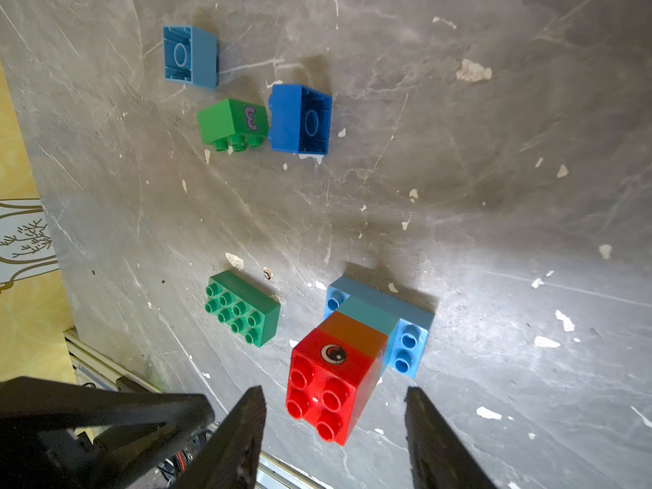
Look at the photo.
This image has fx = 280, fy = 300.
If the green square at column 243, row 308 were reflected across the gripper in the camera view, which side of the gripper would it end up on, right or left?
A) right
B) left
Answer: A
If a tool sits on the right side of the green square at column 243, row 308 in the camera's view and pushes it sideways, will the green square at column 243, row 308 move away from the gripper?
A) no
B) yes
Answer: B
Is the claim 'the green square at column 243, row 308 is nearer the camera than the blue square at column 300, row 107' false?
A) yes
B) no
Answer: A
